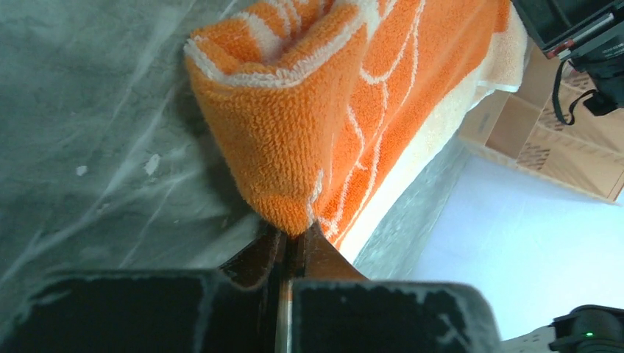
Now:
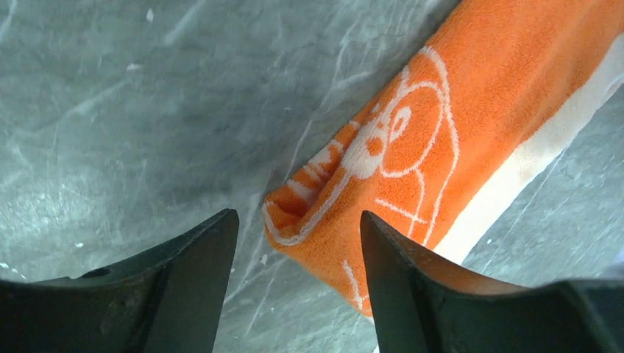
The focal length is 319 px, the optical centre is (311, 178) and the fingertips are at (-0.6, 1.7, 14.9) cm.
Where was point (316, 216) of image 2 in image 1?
[322, 52]
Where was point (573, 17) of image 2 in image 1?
out of view
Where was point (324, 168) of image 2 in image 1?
[297, 9]
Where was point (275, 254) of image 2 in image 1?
[175, 157]
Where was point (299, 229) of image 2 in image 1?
[288, 63]
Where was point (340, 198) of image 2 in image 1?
[350, 46]
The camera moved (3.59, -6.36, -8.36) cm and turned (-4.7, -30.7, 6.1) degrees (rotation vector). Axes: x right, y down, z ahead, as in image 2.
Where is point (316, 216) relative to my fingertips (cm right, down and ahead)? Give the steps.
Same point in image 1: (322, 52)
Lens distortion: small
With the camera's turn undone = (322, 52) rotated by (4.7, 30.7, -6.1) degrees = (500, -17)
Parallax in y = -17 - 216 = -233 px
Pixels from centre = -17 - 178 = -195 px
Depth = (focal length * move down - pixels from centre * move ahead) / parallax = (319 * (-6.36) - (-195) * (-8.36)) / (-233) = (-2028.84 - 1630.2) / (-233) = -3659.04 / (-233) = 15.7 cm
Right of the camera = (x - centre x) * depth / focal length = (316 - 311) * 15.7 / 319 = 0.2 cm
Down from the camera = (y - centre y) * depth / focal length = (216 - 178) * 15.7 / 319 = 1.9 cm
Offset = (right, down, depth) - fingertips = (0.2, 1.9, 15.7) - (-0.6, 1.7, 14.9) = (0.8, 0.2, 0.8) cm
If I closed now, would that point be between the fingertips? yes
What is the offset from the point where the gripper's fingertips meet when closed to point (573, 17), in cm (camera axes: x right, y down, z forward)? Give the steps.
Same point in image 1: out of view, so can't triangulate
Estimated depth: about 20.3 cm
Right of the camera: about 17.0 cm
Down from the camera: about -10.4 cm
Offset = (right, down, depth) - fingertips = (17.0, -10.4, 20.3) - (-0.6, 1.7, 14.9) = (17.6, -12.1, 5.4) cm
If I closed now, would that point be between the fingertips? no
